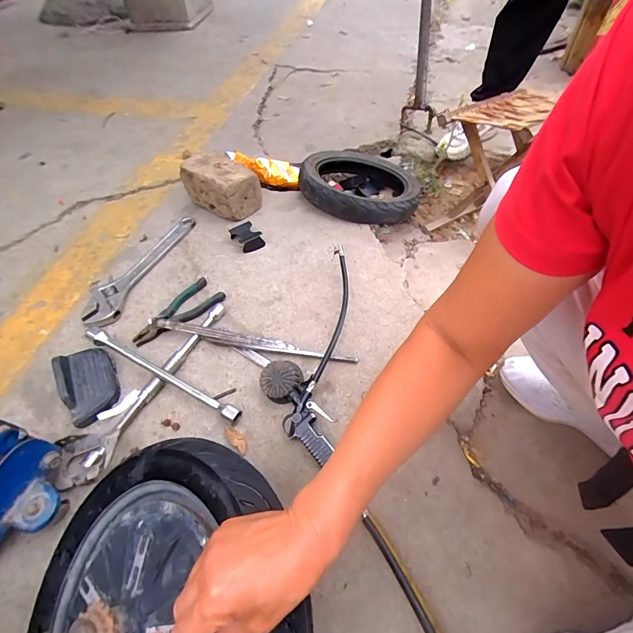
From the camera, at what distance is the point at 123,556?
36.2 cm

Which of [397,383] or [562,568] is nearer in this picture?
[397,383]

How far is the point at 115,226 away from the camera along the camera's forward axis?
0.849 metres

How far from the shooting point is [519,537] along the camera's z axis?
18.51 inches

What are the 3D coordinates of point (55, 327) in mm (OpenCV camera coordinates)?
(-527, 21, 689)

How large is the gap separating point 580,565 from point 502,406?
222 mm

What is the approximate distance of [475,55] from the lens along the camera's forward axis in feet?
5.540

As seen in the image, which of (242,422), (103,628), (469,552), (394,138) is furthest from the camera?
(394,138)

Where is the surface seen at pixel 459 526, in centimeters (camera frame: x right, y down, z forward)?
(19.8, 29.1, 47.5)

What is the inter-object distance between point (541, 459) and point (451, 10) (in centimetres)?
269.5

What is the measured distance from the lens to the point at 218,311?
0.695 meters

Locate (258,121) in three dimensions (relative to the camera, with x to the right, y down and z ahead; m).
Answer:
(-0.211, -0.704, 1.236)

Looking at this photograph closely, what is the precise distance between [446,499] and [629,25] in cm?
52.8

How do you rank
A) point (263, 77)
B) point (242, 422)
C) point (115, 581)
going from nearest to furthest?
point (115, 581), point (242, 422), point (263, 77)

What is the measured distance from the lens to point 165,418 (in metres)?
0.588

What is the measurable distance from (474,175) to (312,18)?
1.602 meters

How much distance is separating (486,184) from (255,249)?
582 millimetres

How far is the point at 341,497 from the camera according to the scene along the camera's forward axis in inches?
11.17

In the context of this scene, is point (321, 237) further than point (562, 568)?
Yes

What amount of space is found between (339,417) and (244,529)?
0.323 m

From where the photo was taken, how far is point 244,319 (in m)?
0.701

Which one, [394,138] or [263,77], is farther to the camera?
[263,77]

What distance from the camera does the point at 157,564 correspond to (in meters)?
0.333
